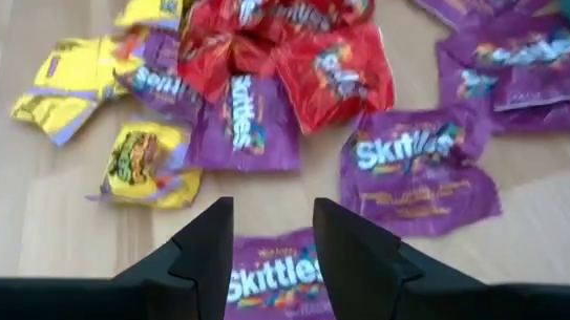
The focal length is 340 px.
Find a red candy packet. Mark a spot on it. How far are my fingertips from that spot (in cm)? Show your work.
Where the fingertips would meet: at (277, 206), depth: about 10.9 cm
Red candy packet: at (333, 69), depth: about 21.2 cm
Forward = object depth - fingertip depth = 21.2 - 10.9 = 10.3 cm
Right of the fingertips: about 4.5 cm
Down from the fingertips: about -6.7 cm
Total distance = sqrt(forward^2 + right^2 + down^2) = sqrt(10.3^2 + 4.5^2 + (-6.7)^2) = 13.1 cm
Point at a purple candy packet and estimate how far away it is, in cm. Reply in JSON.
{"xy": [245, 140], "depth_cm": 20.8}
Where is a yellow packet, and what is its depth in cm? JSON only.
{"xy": [58, 113], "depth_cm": 25.5}
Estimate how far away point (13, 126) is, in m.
0.28
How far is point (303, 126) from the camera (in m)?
0.20
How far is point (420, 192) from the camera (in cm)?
17.4
